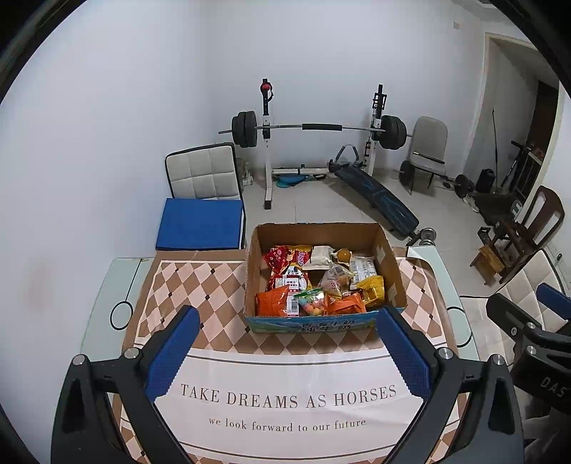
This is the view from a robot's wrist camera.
Where in the image can you see an open cardboard box? Format: JSON
=> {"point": [391, 271]}
Please report the distance between the lens and the blue cushion. In centimetres, please. Format: JSON
=> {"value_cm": 102.8}
As seen in the photo, which lies farther from the camera: the surface at <211, 156> or the surface at <469, 200>? Format: JSON
=> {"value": "surface at <469, 200>"}
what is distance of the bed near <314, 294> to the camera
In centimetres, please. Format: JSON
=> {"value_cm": null}
Depth check: is the surface at <229, 349> in front of the barbell rack near <318, 127> from the camera's point of view? Format: JSON
=> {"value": true}
